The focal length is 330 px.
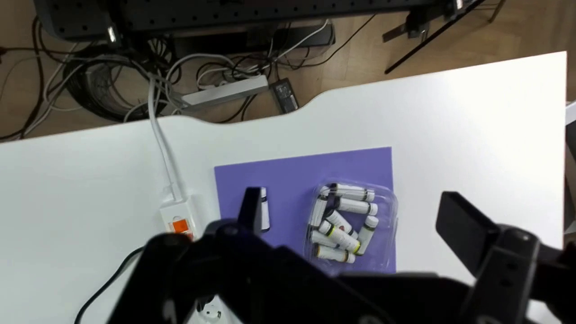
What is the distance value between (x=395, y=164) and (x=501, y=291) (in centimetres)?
55.7

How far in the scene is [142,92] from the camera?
123.1 centimetres

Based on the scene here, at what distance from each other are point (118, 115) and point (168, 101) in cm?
19.6

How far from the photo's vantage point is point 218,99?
1.220 metres

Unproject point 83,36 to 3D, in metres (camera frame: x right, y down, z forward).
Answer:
(-0.293, -0.182, 0.471)

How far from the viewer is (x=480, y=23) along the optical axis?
4.529ft

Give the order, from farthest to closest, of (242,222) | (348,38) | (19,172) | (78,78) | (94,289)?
(348,38)
(78,78)
(94,289)
(19,172)
(242,222)

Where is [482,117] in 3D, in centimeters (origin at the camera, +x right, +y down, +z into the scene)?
(36.6, -8.8, 62.7)

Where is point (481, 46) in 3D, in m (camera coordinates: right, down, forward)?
(0.814, -0.497, 1.399)

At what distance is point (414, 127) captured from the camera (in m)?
0.610

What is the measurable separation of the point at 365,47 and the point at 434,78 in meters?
0.819

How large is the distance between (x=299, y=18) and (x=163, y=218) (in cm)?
38.5

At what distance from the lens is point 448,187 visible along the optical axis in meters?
0.644

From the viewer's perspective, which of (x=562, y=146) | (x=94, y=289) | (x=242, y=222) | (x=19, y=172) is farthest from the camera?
(x=562, y=146)

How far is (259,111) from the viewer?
1.306 meters

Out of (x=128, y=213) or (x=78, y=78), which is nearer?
(x=128, y=213)

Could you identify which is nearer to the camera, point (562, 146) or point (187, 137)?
point (187, 137)

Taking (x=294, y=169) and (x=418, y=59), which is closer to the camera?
(x=294, y=169)

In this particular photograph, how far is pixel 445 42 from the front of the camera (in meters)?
1.375

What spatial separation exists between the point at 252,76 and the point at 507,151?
0.868 m

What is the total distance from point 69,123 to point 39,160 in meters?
0.823

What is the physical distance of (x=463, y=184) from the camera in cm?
64.8

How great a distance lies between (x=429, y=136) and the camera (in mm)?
618
